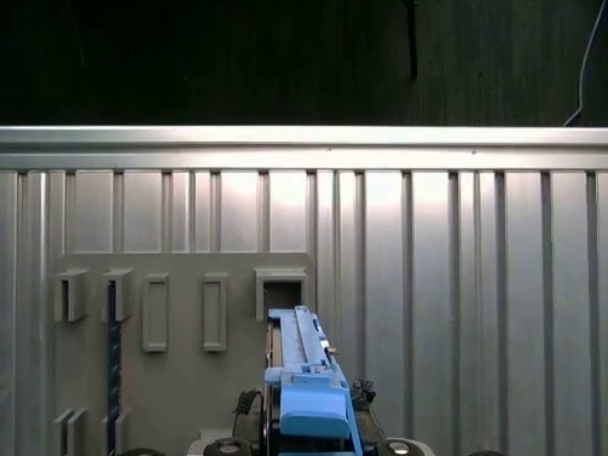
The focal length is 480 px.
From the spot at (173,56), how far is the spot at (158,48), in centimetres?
About 4.0 centimetres.
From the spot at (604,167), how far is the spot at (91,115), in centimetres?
About 106.4 centimetres.
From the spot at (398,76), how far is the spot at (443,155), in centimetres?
About 82.3 centimetres.
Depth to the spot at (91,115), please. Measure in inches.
About 43.9 inches.
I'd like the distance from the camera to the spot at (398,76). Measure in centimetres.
About 115.8 centimetres.
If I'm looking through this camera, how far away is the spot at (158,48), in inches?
About 44.3 inches.
